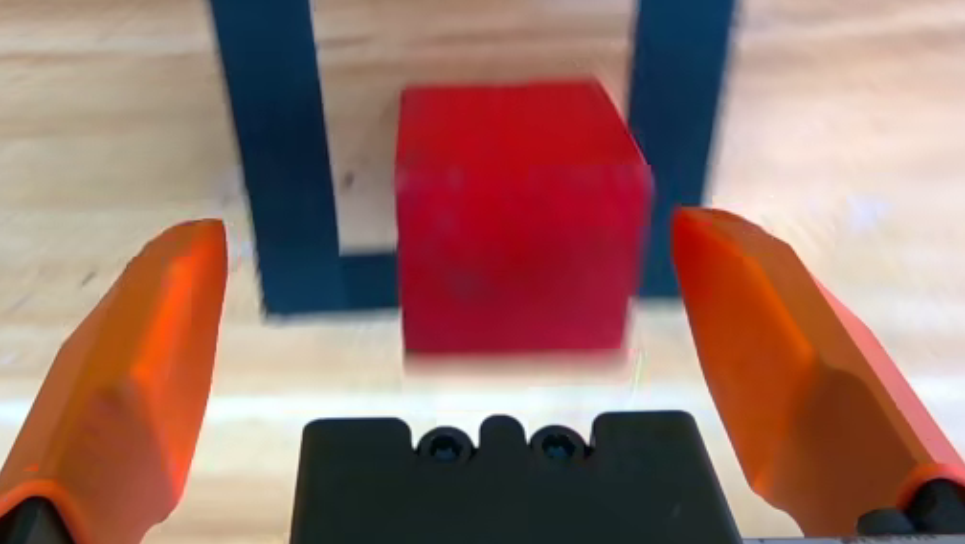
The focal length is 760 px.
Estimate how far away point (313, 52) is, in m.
0.15
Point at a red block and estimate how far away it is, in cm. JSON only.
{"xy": [523, 181], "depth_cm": 11.7}
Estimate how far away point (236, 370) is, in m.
0.19
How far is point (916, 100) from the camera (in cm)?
15.1
